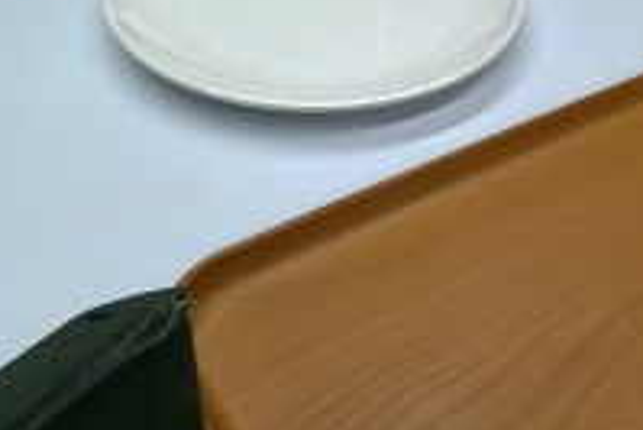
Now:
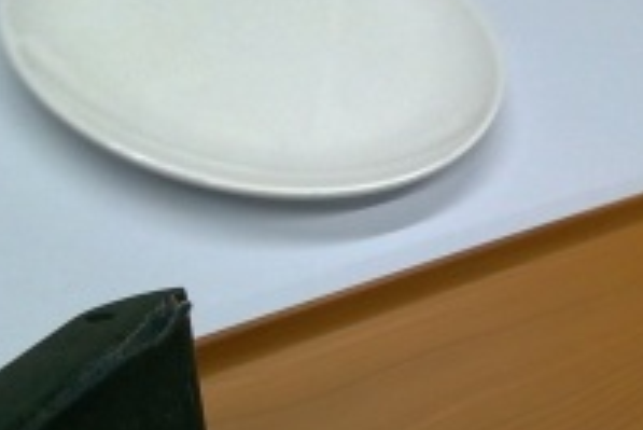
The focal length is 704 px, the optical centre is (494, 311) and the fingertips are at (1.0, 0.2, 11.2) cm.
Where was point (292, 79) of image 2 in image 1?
[343, 21]
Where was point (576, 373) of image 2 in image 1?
[619, 215]
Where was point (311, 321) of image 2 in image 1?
[384, 199]
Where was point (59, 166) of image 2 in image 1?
[161, 112]
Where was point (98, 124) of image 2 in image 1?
[191, 72]
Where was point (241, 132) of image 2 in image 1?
[307, 67]
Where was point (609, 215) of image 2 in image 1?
[630, 89]
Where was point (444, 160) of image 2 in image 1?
[478, 63]
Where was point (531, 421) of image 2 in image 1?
[582, 256]
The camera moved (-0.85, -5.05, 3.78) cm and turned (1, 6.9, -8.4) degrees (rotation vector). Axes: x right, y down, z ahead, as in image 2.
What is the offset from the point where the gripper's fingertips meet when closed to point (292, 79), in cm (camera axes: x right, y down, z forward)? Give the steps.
In image 1: (343, 21)
Lens distortion: small
Corrected for the turn = (343, 21) rotated by (-1, -6.9, 8.4) degrees = (298, 1)
Disparity in y = 1 - 79 = -78 px
Pixels from centre = 1 - 311 = -310 px
Depth = (focal length * move down - pixels from centre * move ahead) / disparity = (704 * (-5.05) - (-310) * 3.78) / (-78) = (-3555.2 - (-1171.8)) / (-78) = -2383.4 / (-78) = 30.6 cm
Right of the camera = (x - centre x) * depth / focal length = (292 - 494) * 30.6 / 704 = -8.8 cm
Down from the camera = (y - centre y) * depth / focal length = (79 - 311) * 30.6 / 704 = -10.1 cm
From the fingertips = (right, down, depth) - fingertips = (-8.8, -10.1, 30.6) - (1.0, 0.2, 11.2) = (-9.8, -10.3, 19.4) cm
Would the fingertips close on that exact spot? no
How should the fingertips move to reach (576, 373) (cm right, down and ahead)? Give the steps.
In image 1: (619, 215)
Lens distortion: small
Corrected for the turn = (619, 215) rotated by (-1, -6.9, 8.4) degrees = (545, 242)
Disparity in y = 242 - 373 = -131 px
Pixels from centre = 242 - 311 = -69 px
Depth = (focal length * move down - pixels from centre * move ahead) / disparity = (704 * (-5.05) - (-69) * 3.78) / (-131) = (-3555.2 - (-260.82)) / (-131) = -3294.38 / (-131) = 25.1 cm
Right of the camera = (x - centre x) * depth / focal length = (576 - 494) * 25.1 / 704 = 2.9 cm
Down from the camera = (y - centre y) * depth / focal length = (373 - 311) * 25.1 / 704 = 2.2 cm
From the fingertips = (right, down, depth) - fingertips = (2.9, 2.2, 25.1) - (1.0, 0.2, 11.2) = (1.9, 2.0, 13.9) cm
Would the fingertips close on that exact spot? no
